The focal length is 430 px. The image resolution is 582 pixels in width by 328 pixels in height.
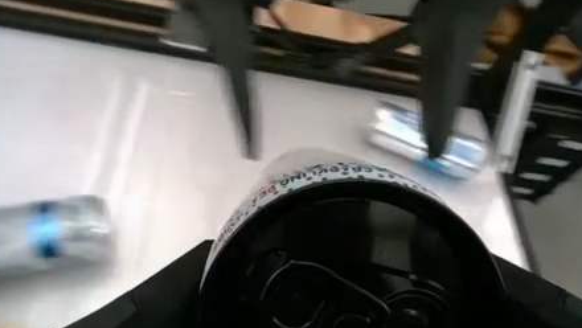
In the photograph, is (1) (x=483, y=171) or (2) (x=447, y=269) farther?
(1) (x=483, y=171)

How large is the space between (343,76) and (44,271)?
16.70 inches

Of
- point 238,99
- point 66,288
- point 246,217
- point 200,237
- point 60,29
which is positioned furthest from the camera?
point 60,29

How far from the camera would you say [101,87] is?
19.81 inches

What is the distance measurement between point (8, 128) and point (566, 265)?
1.706 metres

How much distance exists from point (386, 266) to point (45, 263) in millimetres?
341

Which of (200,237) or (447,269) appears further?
(200,237)

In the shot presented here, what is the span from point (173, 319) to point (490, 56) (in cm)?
61.1

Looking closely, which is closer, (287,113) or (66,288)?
(66,288)

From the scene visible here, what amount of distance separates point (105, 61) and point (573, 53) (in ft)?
3.122

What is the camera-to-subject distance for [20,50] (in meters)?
0.511

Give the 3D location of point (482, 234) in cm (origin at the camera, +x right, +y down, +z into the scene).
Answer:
(22.0, 8.2, 49.2)

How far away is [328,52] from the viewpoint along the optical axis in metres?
0.606

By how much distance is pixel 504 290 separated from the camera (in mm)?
74

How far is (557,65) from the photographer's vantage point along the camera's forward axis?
3.078 ft

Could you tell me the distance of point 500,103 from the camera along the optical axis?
59.7 centimetres

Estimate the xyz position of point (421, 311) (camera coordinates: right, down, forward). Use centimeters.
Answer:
(2.5, 2.8, 8.1)

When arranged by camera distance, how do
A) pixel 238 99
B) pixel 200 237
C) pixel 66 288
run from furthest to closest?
pixel 200 237 > pixel 66 288 > pixel 238 99

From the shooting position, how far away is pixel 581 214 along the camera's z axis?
1.671 meters

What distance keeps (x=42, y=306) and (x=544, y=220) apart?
172.0 cm

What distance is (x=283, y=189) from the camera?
0.267 feet

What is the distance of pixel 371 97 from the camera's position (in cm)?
59.4

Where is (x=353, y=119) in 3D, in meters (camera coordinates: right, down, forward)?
(0.081, -0.057, 0.560)
